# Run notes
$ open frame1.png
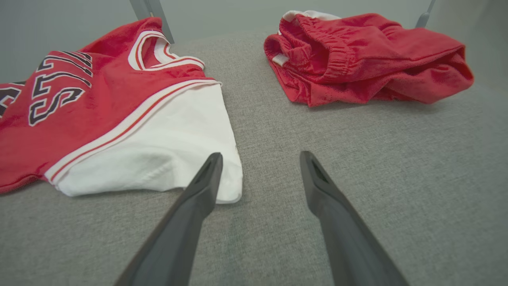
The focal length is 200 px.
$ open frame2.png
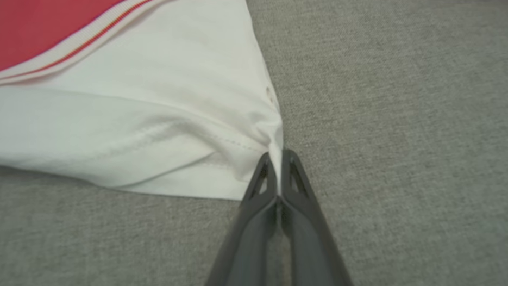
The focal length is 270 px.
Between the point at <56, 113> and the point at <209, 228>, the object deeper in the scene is the point at <56, 113>.
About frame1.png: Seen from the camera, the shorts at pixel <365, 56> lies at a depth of 0.154 m.
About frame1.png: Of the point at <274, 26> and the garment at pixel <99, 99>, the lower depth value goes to the garment at pixel <99, 99>.
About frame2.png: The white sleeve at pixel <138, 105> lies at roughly 0.113 m from the camera.
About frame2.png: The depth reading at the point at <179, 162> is 0.106 m.
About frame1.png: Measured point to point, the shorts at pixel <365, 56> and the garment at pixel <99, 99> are 0.267 m apart.
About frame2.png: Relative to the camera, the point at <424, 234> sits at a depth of 0.087 m.
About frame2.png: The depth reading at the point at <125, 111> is 0.113 m.
